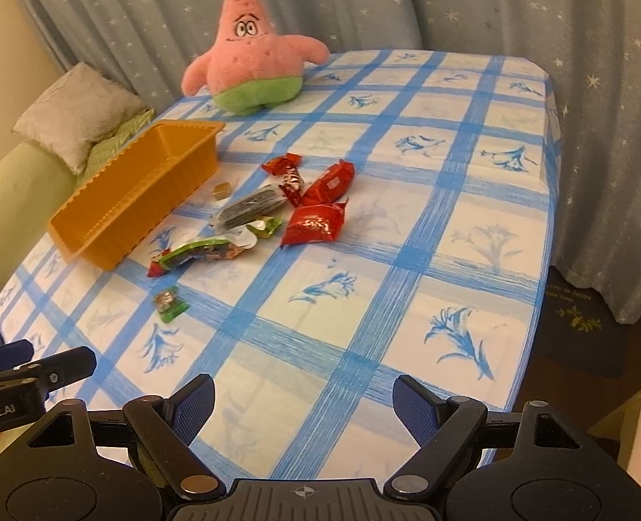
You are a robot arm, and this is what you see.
**If you measured from the camera, would the spot at (214, 288) or the spot at (519, 372) be closer?
[A] the spot at (214, 288)
[B] the spot at (519, 372)**
B

**If you measured from the camera, would the spot at (301, 228) or the spot at (568, 439) be closer?
[A] the spot at (301, 228)
[B] the spot at (568, 439)**
B

**If you measured from the camera, would the spot at (560, 85) or the spot at (64, 193) be closer?
[A] the spot at (64, 193)
[B] the spot at (560, 85)**
B

**Distance from the spot at (301, 228) to the spot at (568, 439)?
[A] 285 millimeters
[B] 171 millimeters**
A

**So how far away from us is the spot at (455, 139) in this picture?
[A] 393 millimeters
[B] 201 millimeters**
A

